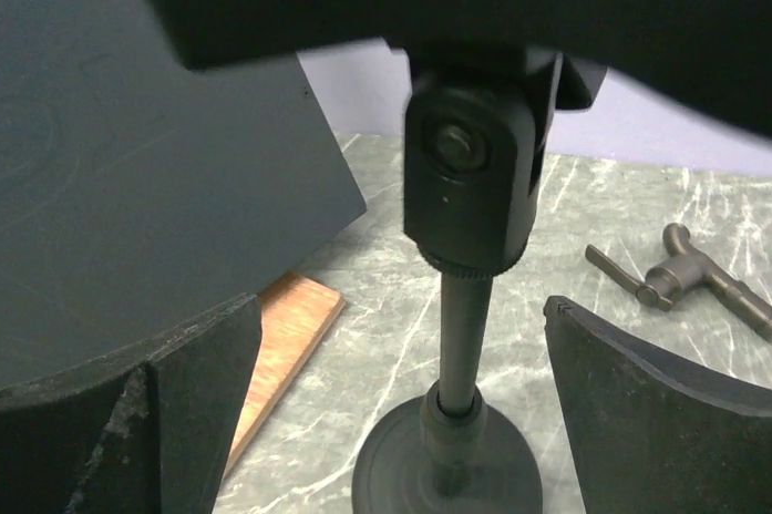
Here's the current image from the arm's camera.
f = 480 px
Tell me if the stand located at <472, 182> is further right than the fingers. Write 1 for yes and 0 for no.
1
